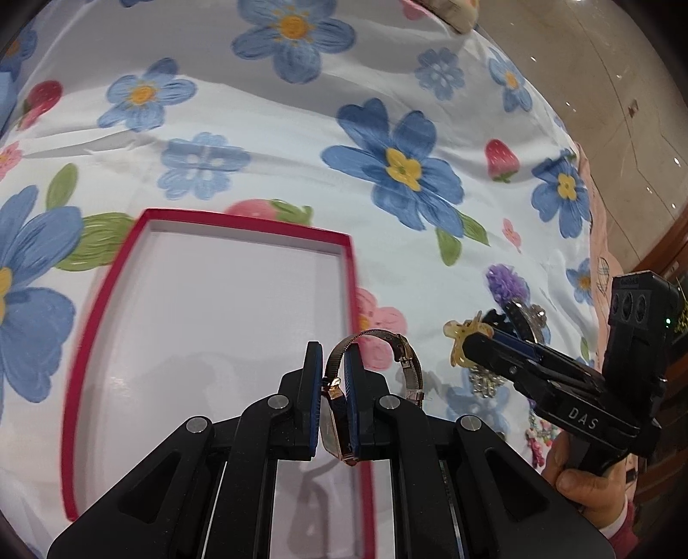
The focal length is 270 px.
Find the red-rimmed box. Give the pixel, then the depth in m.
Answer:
(142, 224), 0.197 m

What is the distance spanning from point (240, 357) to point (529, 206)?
693 mm

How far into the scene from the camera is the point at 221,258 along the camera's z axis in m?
0.23

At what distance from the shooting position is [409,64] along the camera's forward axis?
334 mm

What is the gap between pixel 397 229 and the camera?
1.069 feet

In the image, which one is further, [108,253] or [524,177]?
[524,177]

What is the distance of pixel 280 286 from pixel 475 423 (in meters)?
0.20

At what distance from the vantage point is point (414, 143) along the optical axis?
0.43 m

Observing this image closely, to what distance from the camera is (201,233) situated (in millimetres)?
230

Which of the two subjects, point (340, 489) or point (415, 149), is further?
point (415, 149)

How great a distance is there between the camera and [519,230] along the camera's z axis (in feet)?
1.76

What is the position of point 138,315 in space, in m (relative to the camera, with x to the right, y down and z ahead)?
(-0.165, 0.029, 0.166)

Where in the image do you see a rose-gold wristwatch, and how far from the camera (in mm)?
(334,363), 114 mm

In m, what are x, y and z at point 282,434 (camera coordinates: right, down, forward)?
(-0.018, 0.046, 0.068)

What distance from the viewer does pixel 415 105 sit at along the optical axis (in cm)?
39.0

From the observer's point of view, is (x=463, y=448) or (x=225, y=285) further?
(x=225, y=285)

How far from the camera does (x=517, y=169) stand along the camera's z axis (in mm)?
499

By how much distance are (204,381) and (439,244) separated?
31.9 centimetres

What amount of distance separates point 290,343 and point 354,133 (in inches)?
13.28
